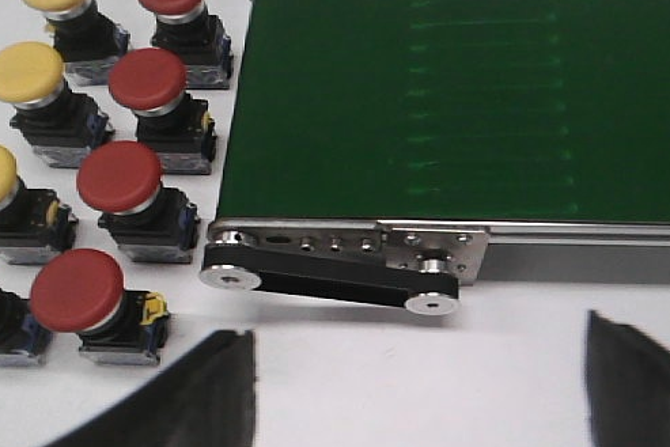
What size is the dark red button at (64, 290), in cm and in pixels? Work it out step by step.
True span ≈ 3.8 cm
Edge pixels: (31, 290), (122, 290)
Span in the image = 122 - 31 = 91 px
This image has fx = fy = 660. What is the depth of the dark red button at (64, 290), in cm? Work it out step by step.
Depth = focal length · true span / span in the image = 660 · 3.8 / 91 = 27.6 cm
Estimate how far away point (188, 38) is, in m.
0.39
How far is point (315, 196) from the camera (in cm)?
31.6
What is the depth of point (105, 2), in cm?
46.1
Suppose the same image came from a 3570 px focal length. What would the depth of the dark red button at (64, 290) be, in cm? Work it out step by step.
Depth = focal length · true span / span in the image = 3570 · 3.8 / 91 = 149.1 cm
